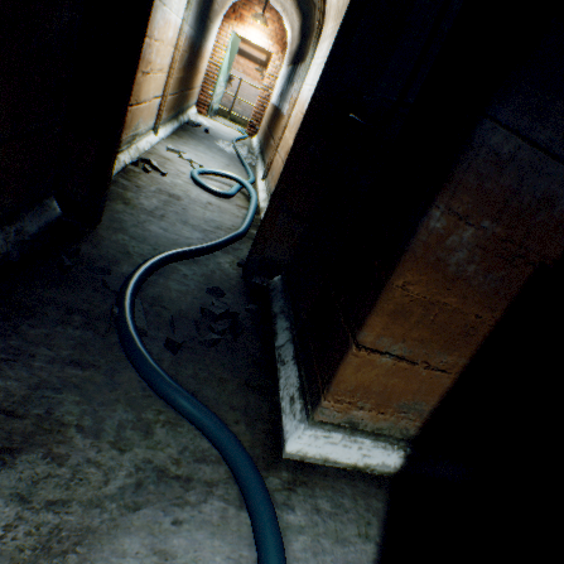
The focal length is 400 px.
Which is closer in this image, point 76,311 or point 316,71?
point 76,311

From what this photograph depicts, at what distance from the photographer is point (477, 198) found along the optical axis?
4.72 ft

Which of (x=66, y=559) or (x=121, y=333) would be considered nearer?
(x=66, y=559)

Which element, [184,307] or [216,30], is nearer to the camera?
[184,307]

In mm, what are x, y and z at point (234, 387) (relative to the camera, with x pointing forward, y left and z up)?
(2112, 240, -554)

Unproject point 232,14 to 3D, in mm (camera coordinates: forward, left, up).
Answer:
(10222, 1122, 6411)

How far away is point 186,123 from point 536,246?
8.63m

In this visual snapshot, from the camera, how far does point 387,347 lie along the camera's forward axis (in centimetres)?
171

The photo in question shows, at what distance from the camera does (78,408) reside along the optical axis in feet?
5.50

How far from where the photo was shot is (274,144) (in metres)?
6.90

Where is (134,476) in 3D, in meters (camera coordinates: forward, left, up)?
(1.50, 0.52, -0.70)

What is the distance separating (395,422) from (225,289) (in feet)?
5.28

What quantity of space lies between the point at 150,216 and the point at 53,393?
2250mm

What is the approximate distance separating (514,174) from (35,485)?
1936mm

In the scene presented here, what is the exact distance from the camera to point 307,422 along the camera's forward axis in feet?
6.15

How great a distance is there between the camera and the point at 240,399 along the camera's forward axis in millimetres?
2052

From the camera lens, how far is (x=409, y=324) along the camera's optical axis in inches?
65.6

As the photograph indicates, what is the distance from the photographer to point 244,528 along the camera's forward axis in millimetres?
1457

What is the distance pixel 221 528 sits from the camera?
1.43 metres

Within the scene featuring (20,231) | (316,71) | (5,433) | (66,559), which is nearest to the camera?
(66,559)

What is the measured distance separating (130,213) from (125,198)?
1.09 ft

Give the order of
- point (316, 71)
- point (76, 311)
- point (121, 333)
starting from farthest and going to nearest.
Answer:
point (316, 71), point (76, 311), point (121, 333)

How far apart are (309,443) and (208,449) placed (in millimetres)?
453
